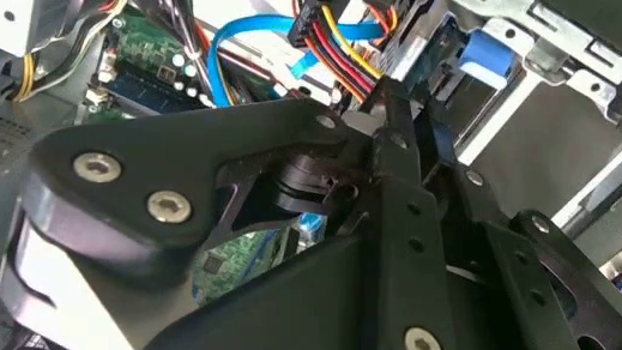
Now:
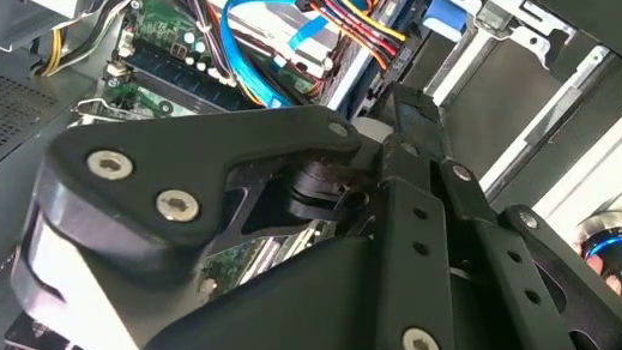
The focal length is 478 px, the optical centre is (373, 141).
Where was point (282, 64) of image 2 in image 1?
[282, 93]
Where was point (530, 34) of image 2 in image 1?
[592, 79]
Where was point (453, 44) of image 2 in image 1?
[493, 91]
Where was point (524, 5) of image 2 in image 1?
[591, 47]
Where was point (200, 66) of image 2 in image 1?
[191, 92]
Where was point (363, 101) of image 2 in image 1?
hidden
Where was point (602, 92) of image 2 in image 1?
out of view
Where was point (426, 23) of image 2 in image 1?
[461, 66]
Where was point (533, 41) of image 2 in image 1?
[595, 87]
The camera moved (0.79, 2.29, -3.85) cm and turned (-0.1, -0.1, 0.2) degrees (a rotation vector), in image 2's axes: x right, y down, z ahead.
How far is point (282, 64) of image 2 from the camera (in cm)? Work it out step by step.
Same point in image 1: (282, 93)
Lens distortion: small
Corrected for the turn = (282, 93) rotated by (0.1, 0.1, -0.2) degrees = (283, 92)
Shift in y = 92 - 64 = 28 px
Pixels from centre = 92 - 141 = -49 px
Depth = (focal length · move down - pixels from centre · move ahead) / shift = (478 · 2.29 - (-49) · (-3.85)) / 28 = (1094.62 - 188.65) / 28 = 905.97 / 28 = 32.4 cm
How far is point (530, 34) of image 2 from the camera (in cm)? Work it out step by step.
Same point in image 1: (592, 79)
Lens distortion: small
Corrected for the turn = (592, 79) rotated by (0.1, 0.1, -0.2) degrees = (593, 77)
Shift in x = 593 - 530 = 63 px
Pixels from centre = 593 - 373 = 220 px
Depth = (focal length · move right - pixels from centre · move ahead) / shift = (478 · 0.79 - 220 · (-3.85)) / 63 = (377.62 - (-847)) / 63 = 1224.62 / 63 = 19.4 cm
